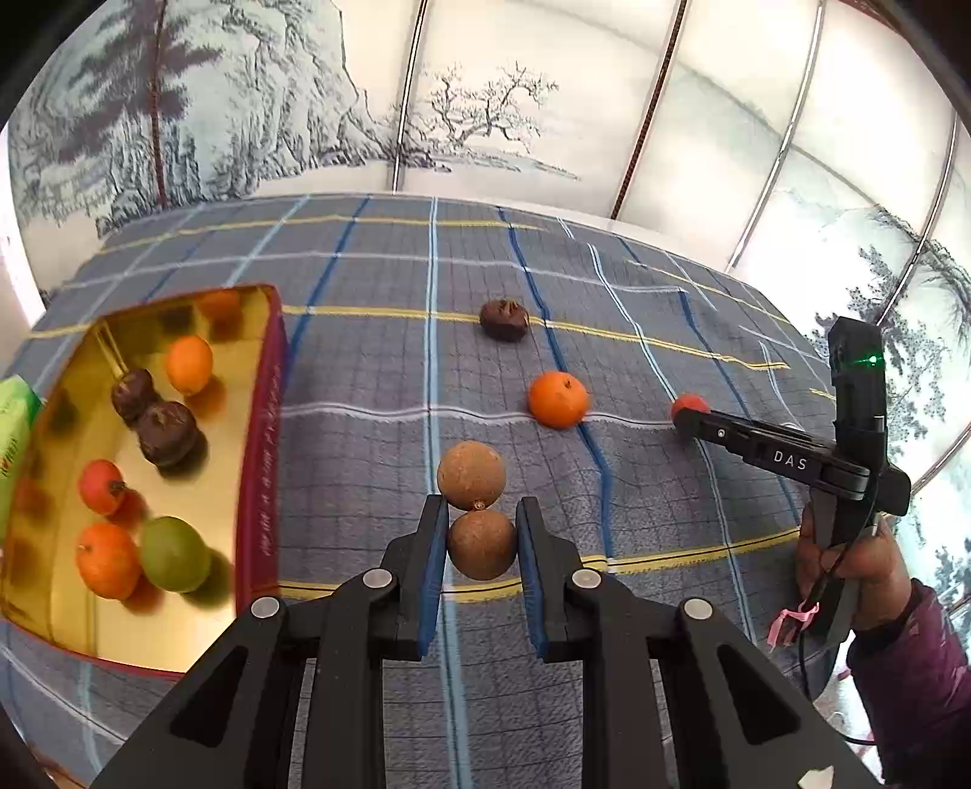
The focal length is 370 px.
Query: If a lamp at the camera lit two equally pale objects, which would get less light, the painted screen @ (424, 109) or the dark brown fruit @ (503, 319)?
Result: the painted screen
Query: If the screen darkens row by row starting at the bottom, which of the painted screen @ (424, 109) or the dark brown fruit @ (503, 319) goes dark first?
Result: the dark brown fruit
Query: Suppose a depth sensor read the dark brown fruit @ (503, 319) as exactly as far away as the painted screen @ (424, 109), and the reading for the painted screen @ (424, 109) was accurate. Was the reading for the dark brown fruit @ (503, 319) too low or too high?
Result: too high
